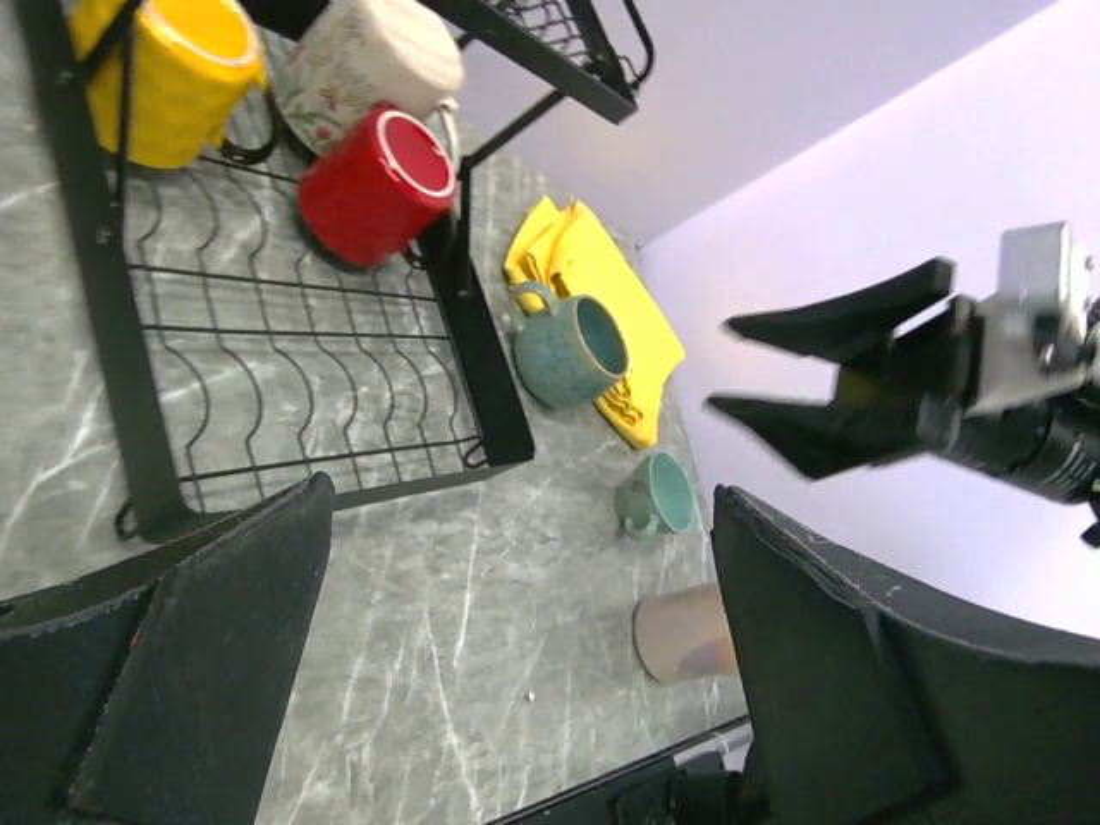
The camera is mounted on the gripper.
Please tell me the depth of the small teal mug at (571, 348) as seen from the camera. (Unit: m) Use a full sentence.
The distance between the lens and the small teal mug at (571, 348) is 0.633 m.
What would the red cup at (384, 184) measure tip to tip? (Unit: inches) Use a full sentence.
Judging from the image, the red cup at (384, 184) is about 4.5 in long.
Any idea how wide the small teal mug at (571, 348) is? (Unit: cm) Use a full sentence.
Measured across, the small teal mug at (571, 348) comes to 11.8 cm.
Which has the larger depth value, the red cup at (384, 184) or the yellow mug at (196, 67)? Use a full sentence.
Comparing the yellow mug at (196, 67) and the red cup at (384, 184), the more distant object is the red cup.
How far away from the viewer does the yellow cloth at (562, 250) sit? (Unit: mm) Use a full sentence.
From the viewpoint of this photo, the yellow cloth at (562, 250) is 779 mm away.
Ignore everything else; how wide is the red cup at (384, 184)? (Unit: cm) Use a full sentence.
Measured across, the red cup at (384, 184) comes to 8.0 cm.
